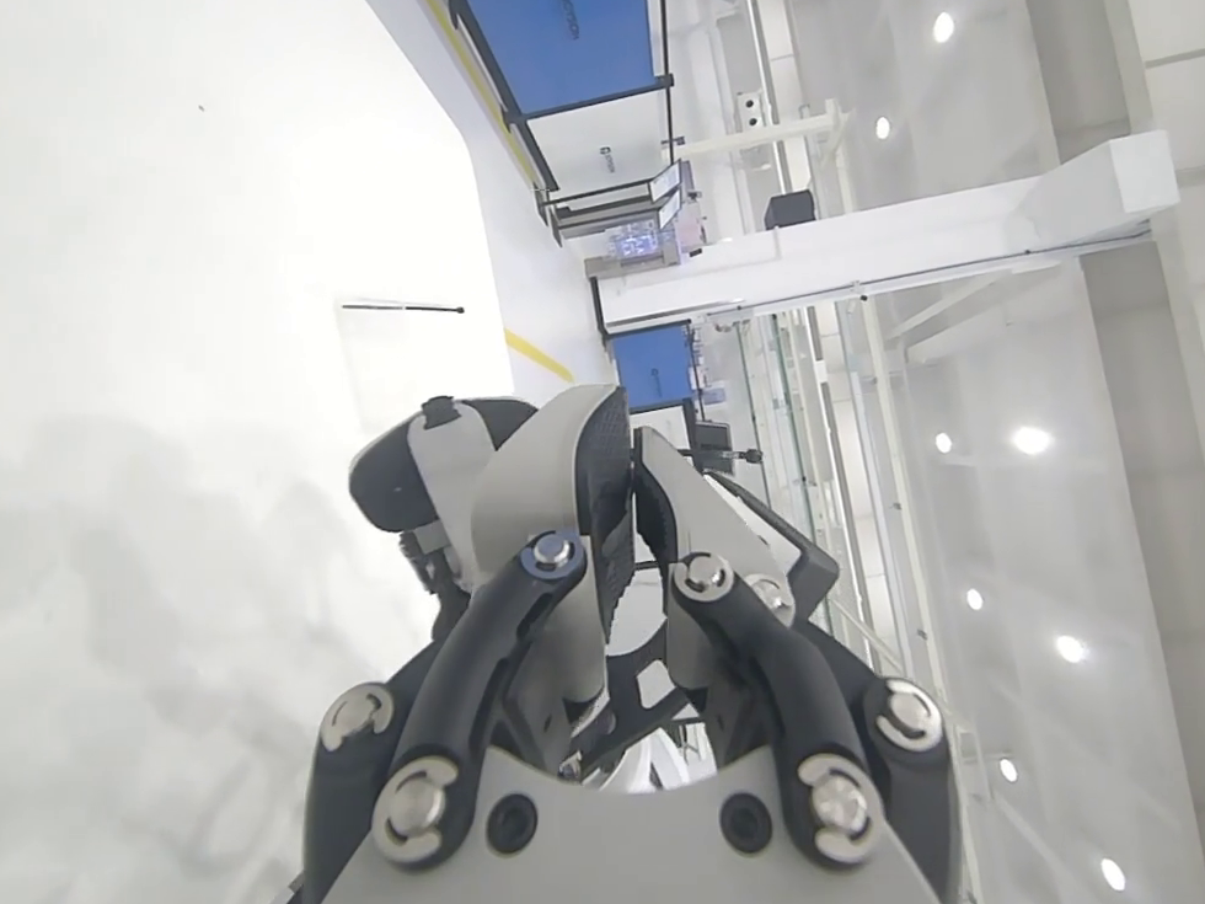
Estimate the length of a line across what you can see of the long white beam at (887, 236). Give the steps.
Real size ≈ 44.1 cm
Edges: (880, 208), (900, 287)
Size in the image = √((900 − 880)² + (287 − 208)²) = 81 px
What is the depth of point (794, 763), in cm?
6.3
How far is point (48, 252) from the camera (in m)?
0.188
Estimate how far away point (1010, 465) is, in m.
3.374
